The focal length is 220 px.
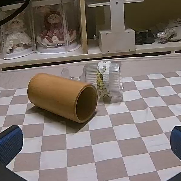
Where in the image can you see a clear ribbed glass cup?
[104,77]

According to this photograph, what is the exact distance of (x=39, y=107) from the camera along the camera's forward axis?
1.470 feet

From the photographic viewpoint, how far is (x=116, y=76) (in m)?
0.437

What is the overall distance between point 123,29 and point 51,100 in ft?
1.639

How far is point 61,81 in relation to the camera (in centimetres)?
39.4

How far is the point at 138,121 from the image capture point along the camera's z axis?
15.31 inches

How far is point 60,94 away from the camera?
0.379 metres

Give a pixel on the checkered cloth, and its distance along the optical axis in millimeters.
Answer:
(127, 144), 336 millimeters

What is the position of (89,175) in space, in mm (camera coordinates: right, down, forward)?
(-2, 115, 287)

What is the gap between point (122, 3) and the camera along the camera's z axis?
747 mm

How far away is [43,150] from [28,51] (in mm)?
624

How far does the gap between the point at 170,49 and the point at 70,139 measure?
0.656 m

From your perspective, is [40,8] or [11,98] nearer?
[11,98]

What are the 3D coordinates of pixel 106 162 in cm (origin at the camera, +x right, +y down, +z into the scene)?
(2.3, 10.3, 30.6)

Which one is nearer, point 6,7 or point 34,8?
point 6,7

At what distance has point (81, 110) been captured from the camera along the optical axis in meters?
0.411

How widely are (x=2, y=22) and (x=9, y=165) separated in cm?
63.9

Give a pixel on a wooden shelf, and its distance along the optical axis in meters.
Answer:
(97,13), 0.937 meters

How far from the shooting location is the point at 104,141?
0.349 m

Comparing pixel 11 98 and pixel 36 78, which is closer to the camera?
pixel 36 78

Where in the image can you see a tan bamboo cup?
(62, 96)
